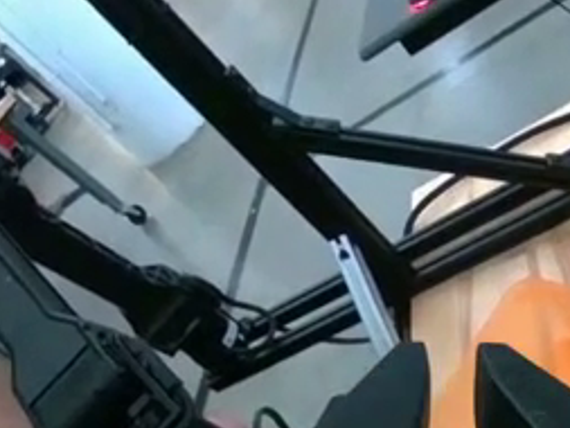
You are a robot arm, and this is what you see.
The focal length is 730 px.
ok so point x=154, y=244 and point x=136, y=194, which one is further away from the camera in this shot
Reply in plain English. In this photo, of point x=154, y=244 and point x=136, y=194, the more distant one is point x=136, y=194.
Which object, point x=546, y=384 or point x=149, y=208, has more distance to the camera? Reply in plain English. Measured from the camera, the farther of point x=546, y=384 and point x=149, y=208 is point x=149, y=208.
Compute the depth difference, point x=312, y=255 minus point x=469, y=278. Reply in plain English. Along the depth axis, point x=312, y=255 lies beyond point x=469, y=278 by 2.19 meters.
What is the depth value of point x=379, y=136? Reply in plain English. Seen from the camera, point x=379, y=136 lies at a depth of 0.66 meters.
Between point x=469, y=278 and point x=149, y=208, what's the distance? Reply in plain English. The segment joining point x=469, y=278 and point x=149, y=208 has a length of 4.12 meters.
